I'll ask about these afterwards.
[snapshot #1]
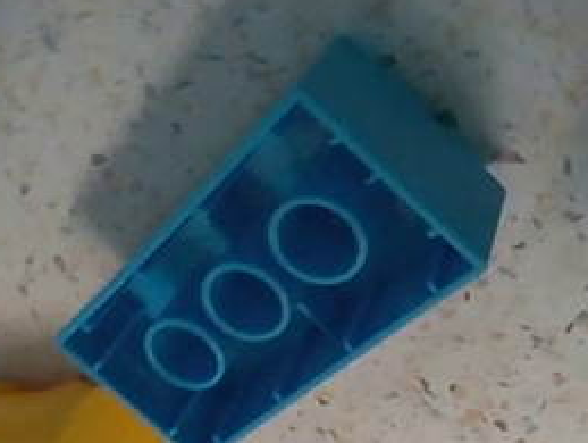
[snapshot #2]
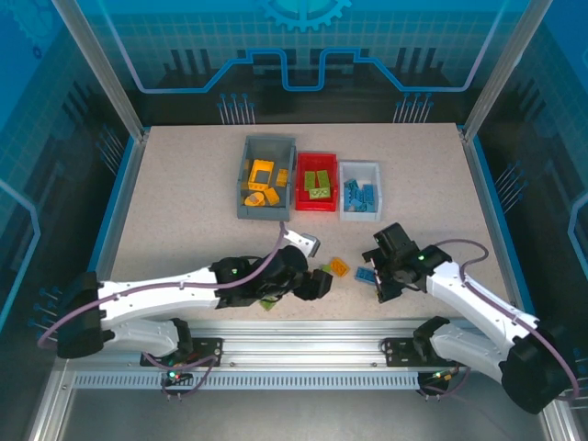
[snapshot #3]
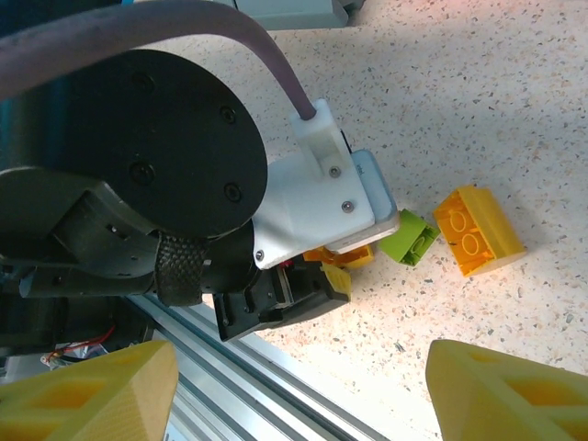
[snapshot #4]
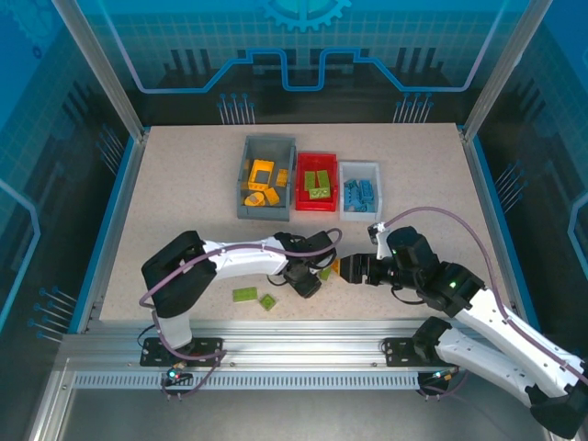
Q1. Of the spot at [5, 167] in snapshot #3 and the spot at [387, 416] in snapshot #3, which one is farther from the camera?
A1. The spot at [387, 416] in snapshot #3.

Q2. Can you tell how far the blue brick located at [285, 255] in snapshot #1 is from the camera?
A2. 11.6 centimetres.

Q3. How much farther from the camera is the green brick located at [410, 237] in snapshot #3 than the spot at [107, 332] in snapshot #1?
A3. 9.2 centimetres.

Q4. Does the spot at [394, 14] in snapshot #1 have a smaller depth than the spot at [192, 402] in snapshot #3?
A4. Yes.

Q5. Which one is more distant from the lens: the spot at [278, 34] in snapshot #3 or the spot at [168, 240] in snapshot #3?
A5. The spot at [278, 34] in snapshot #3.

